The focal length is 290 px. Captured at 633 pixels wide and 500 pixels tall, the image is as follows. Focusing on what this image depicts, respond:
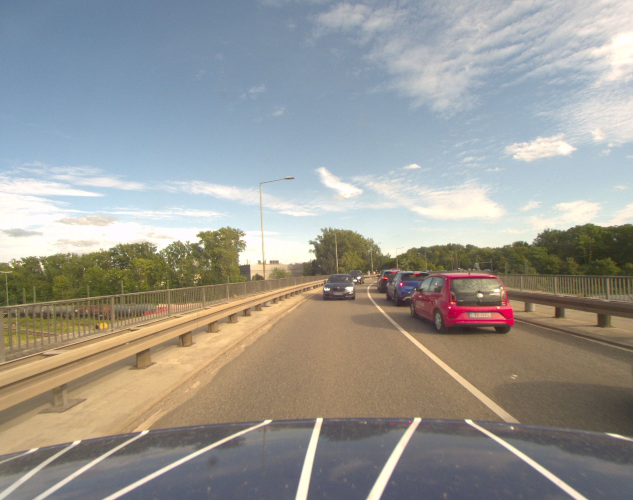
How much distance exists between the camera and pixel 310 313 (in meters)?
11.5

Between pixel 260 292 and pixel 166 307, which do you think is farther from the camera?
pixel 260 292

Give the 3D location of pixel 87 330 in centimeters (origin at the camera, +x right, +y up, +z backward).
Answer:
(-532, -187, -668)

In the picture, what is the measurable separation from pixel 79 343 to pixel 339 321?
23.4ft

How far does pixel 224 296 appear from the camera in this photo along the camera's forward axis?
14242 mm

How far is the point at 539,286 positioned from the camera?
41.9ft

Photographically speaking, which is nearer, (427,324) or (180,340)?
(180,340)

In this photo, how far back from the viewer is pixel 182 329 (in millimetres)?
5011

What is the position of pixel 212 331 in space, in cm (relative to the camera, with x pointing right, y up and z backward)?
(-250, -194, -686)

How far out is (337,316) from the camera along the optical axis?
34.5 ft

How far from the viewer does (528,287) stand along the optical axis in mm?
13488

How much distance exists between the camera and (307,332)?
25.9 feet

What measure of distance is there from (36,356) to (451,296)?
337 inches

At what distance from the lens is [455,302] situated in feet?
21.2

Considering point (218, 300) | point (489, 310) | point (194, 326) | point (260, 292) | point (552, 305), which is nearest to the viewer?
point (194, 326)

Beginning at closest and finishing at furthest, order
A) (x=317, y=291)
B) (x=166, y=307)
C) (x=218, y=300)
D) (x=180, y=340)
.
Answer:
(x=180, y=340)
(x=166, y=307)
(x=218, y=300)
(x=317, y=291)

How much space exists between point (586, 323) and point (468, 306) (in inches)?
167

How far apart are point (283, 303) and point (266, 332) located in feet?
21.4

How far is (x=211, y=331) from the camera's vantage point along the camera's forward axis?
684 cm

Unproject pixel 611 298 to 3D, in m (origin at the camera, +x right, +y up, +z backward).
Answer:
(9.61, -1.57, -9.20)

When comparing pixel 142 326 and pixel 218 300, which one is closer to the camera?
pixel 142 326

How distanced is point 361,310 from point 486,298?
6.13 meters

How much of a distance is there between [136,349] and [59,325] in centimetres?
371
